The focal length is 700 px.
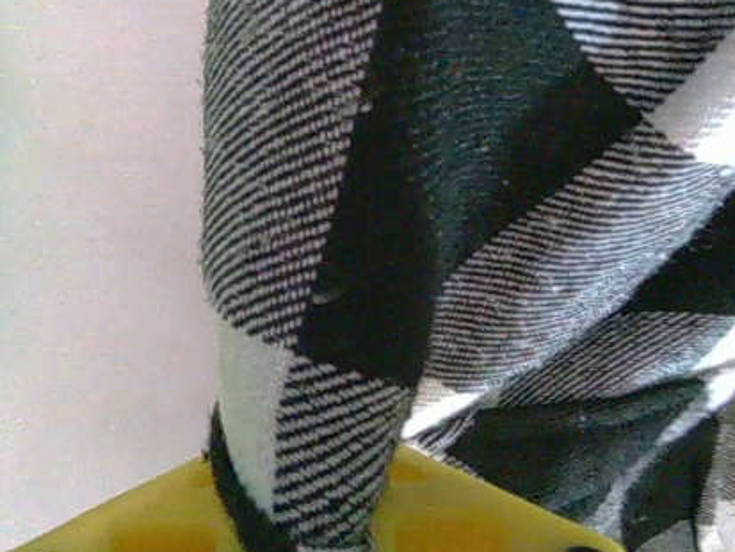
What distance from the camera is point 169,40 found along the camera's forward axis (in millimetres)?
185

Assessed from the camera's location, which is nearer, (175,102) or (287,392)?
(287,392)

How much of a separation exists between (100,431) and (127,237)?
0.064 meters

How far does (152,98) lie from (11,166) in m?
0.047

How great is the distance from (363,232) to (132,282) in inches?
6.45

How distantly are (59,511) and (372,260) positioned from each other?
211 mm

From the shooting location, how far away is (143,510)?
0.073 metres

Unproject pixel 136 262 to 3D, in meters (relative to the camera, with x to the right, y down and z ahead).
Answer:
(-0.068, -0.004, 0.202)

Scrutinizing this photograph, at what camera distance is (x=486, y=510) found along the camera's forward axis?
75 millimetres

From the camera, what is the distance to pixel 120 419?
0.216m

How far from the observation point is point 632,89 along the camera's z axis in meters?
0.069

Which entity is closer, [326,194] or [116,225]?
[326,194]

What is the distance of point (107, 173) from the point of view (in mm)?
194

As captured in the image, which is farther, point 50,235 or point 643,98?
point 50,235

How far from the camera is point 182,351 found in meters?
0.211

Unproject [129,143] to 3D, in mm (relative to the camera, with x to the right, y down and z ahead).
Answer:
(-68, -38, 192)

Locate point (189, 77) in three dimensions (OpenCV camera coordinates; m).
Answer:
(-0.050, -0.055, 0.188)

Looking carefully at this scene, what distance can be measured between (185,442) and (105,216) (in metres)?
0.075

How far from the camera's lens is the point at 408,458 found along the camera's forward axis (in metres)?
0.087

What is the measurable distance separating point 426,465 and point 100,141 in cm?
14.9

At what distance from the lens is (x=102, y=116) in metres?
0.190
